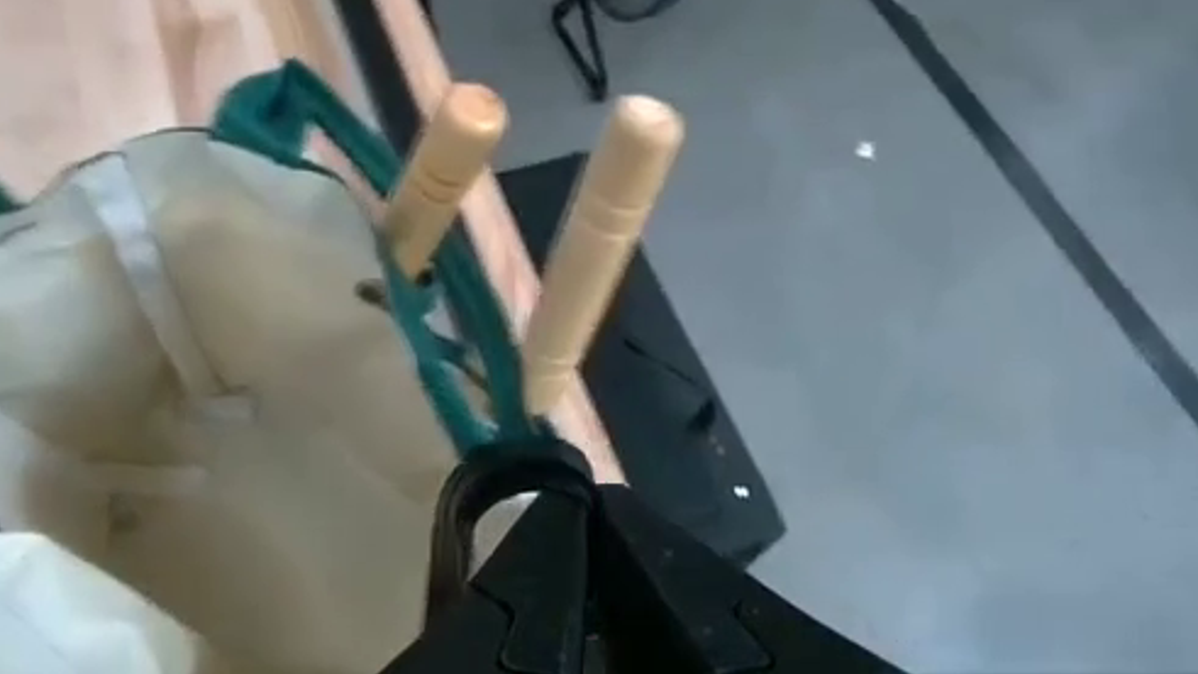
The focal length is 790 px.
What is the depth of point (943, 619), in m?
1.161
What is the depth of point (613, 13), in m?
1.573
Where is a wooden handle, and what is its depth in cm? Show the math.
Position in the image: (623, 172)
Edges: (557, 240), (622, 269)
Span in the image = √((622 - 557)² + (269 - 240)²) = 71 px
True span ≈ 1.7 cm
Depth = focal length × true span / span in the image = 790 × 1.7 / 71 = 18.9 cm
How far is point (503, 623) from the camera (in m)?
0.066
